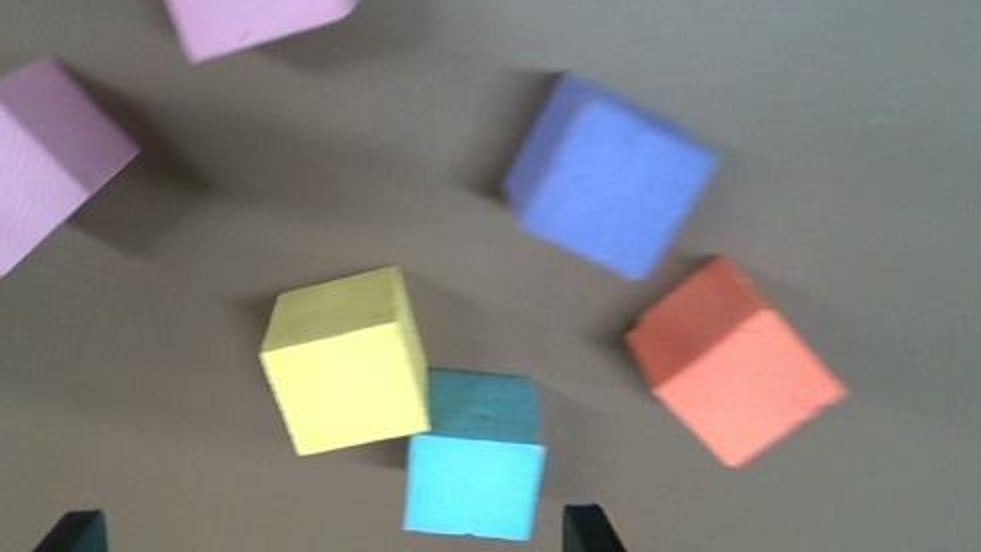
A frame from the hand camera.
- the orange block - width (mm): 81
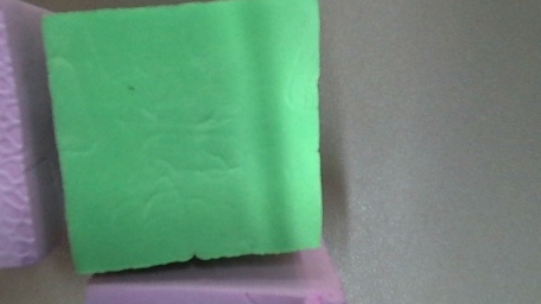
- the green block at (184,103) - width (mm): 58
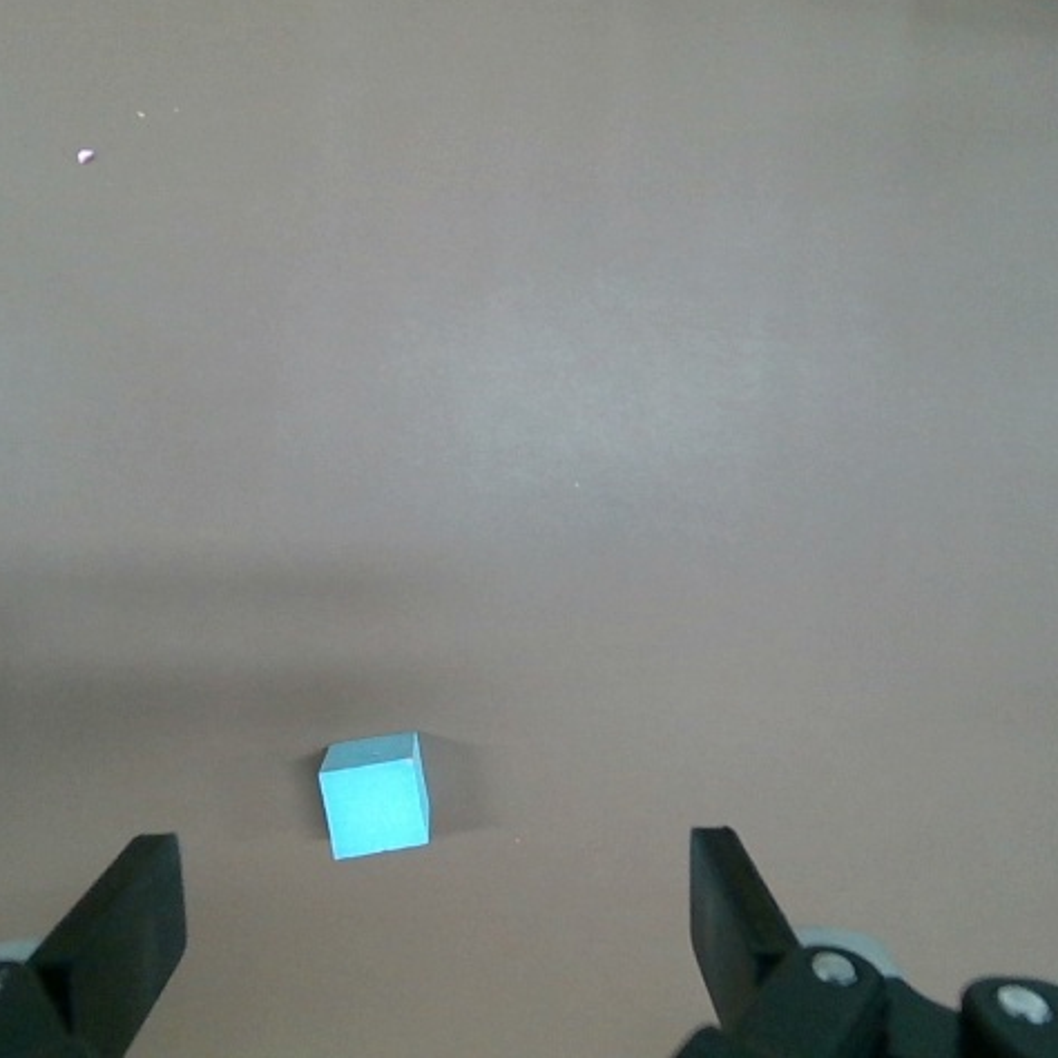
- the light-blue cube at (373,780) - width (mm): 64
